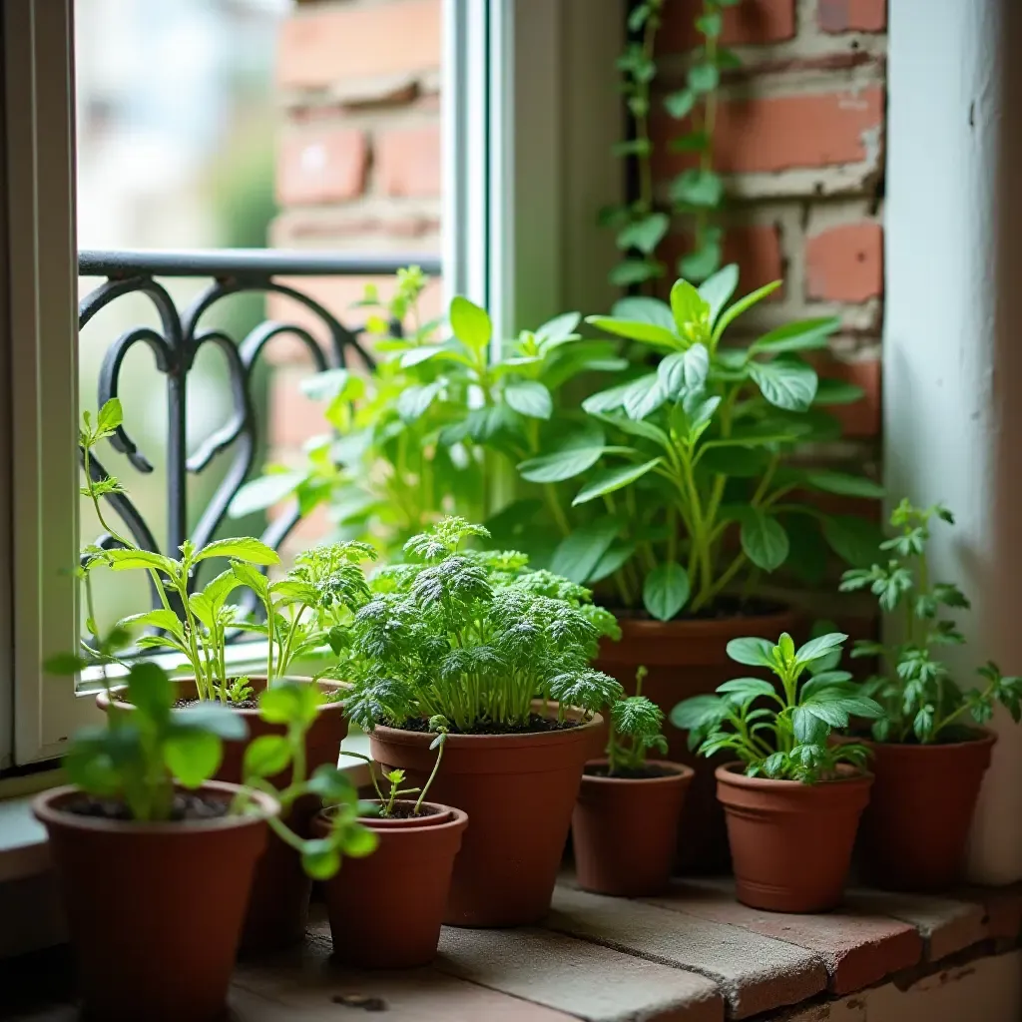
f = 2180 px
Is the breadth of the potted herb plant at 699,495 smaller than 2 ft? Reply YES or NO.
=> YES
Is the breadth of the terracotta pot at 278,857 smaller than 0.25 ft? Reply YES or NO.
=> NO
From end to end, how long is the potted herb plant at 699,495? Answer in a sentence.
=> It's about 1.5 ft long.
